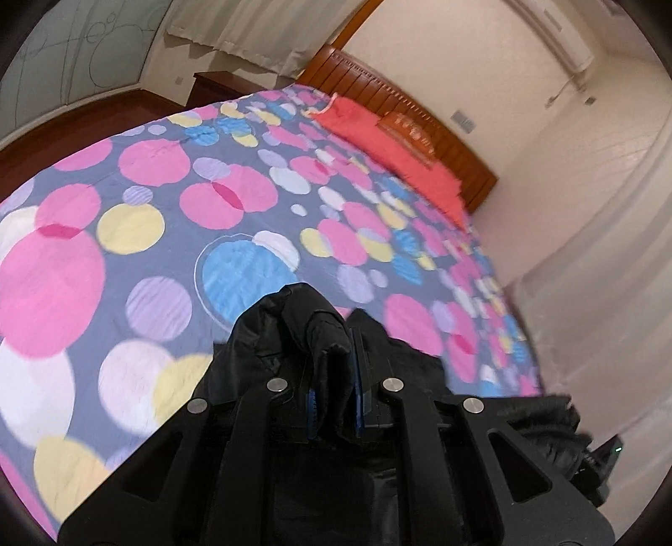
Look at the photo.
Looking at this photo, what's the depth of pixel (x=141, y=279) in centimetres?
Pixel (x=141, y=279) sits about 23.6 cm away.
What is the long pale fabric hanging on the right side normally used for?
It looks like a curtain, which is normally used to cover a window and block light or give privacy.
how far between pixel (x=535, y=152) and the wooden headboard @ (x=420, y=114)
I need it in centimetres.
Roughly 84.7 cm in a straight line.
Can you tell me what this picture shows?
It shows a bedroom seen from above a black gripper, with a bed covered in a colourful circle-patterned spread, a wooden headboard, red bedding near the head and pale curtains.
Could you estimate how much farther pixel (x=404, y=263) is from the camera than pixel (x=229, y=151) in centimetres?
Pixel (x=404, y=263) sits 11.9 cm further back.
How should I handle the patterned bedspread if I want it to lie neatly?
Hold it by the edges, pull it gently taut and smooth out any wrinkles with a flat hand.
What's the distance to the wooden headboard @ (x=420, y=114) from the camera position in centimetres?
I'd estimate 133.6 cm.
